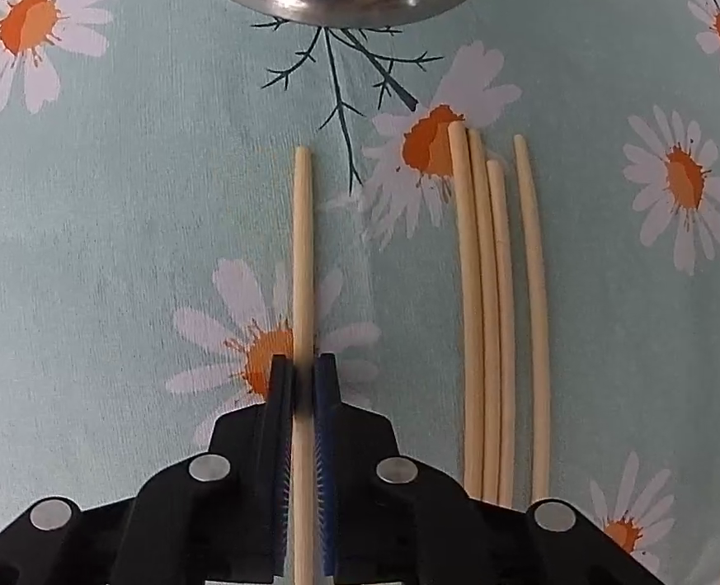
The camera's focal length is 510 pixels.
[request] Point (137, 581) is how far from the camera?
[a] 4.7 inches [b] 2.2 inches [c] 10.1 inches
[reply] [b] 2.2 inches
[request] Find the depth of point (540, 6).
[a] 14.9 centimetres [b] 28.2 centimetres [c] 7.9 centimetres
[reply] [a] 14.9 centimetres
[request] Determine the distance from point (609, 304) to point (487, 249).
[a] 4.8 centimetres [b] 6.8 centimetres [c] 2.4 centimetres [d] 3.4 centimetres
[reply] [a] 4.8 centimetres
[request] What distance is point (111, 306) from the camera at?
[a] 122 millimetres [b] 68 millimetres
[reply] [a] 122 millimetres
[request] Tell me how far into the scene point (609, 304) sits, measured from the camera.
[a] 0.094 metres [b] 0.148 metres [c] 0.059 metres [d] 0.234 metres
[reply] [b] 0.148 metres
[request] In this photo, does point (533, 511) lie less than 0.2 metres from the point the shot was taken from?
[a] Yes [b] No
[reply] [a] Yes
